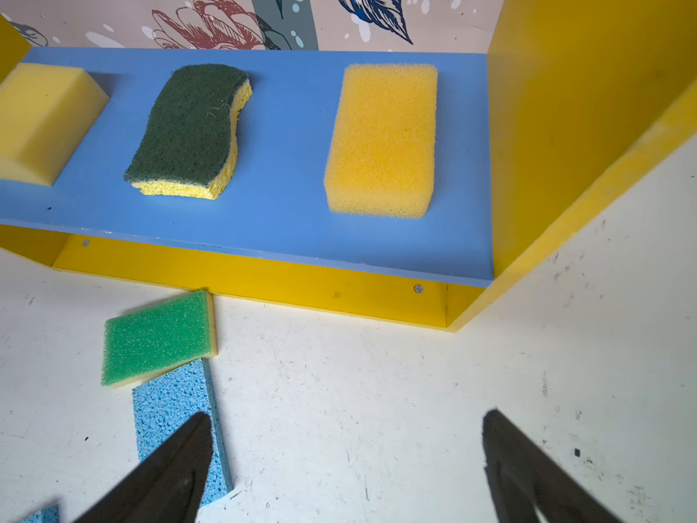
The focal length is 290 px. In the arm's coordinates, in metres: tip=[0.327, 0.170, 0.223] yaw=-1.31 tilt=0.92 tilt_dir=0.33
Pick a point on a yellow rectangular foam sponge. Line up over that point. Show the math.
Yellow rectangular foam sponge: at (19, 140)
Going straight down, the gripper lands at: (364, 413)
Error right in the picture ≈ -0.256 m
Error up in the picture ≈ 0.181 m
Picture right, in the arm's axes = (cos(yaw), sin(yaw)) = (cos(-1.31), sin(-1.31)) = (0.258, -0.966)
Picture up, in the arm's axes = (-sin(yaw), cos(yaw)) = (0.966, 0.258)
Move = error right × picture right + error up × picture up = -0.256 × (0.258, -0.966) + 0.181 × (0.966, 0.258) = (0.109, 0.294) m
New position = tip + move = (0.327, 0.170) + (0.109, 0.294) = (0.436, 0.464) m
Length of the move = √(0.109² + 0.294²) = 0.314 m
Lined up before moving (within 0.02 m)? 0.314 ≥ 0.02, so no
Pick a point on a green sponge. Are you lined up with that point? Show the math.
Green sponge: at (155, 338)
Going straight down, the gripper lands at: (364, 413)
Error right in the picture ≈ -0.221 m
Error up in the picture ≈ 0.069 m
Picture right, in the arm's axes = (cos(yaw), sin(yaw)) = (cos(-1.31), sin(-1.31)) = (0.258, -0.966)
Picture up, in the arm's axes = (-sin(yaw), cos(yaw)) = (0.966, 0.258)
Move = error right × picture right + error up × picture up = -0.221 × (0.258, -0.966) + 0.069 × (0.966, 0.258) = (0.010, 0.231) m
New position = tip + move = (0.327, 0.170) + (0.010, 0.231) = (0.337, 0.401) m
Length of the move = √(0.010² + 0.231²) = 0.231 m
Lined up (within 0.02 m)? 0.231 ≥ 0.02, so no
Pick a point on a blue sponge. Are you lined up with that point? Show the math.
Blue sponge: at (173, 396)
Going straight down, the gripper lands at: (364, 413)
Error right in the picture ≈ -0.191 m
Error up in the picture ≈ 0.016 m
Picture right, in the arm's axes = (cos(yaw), sin(yaw)) = (cos(-1.31), sin(-1.31)) = (0.258, -0.966)
Picture up, in the arm's axes = (-sin(yaw), cos(yaw)) = (0.966, 0.258)
Move = error right × picture right + error up × picture up = -0.191 × (0.258, -0.966) + 0.016 × (0.966, 0.258) = (-0.034, 0.189) m
New position = tip + move = (0.327, 0.170) + (-0.034, 0.189) = (0.293, 0.359) m
Length of the move = √((-0.034)² + 0.189²) = 0.192 m
Lined up (within 0.02 m)? 0.192 ≥ 0.02, so no
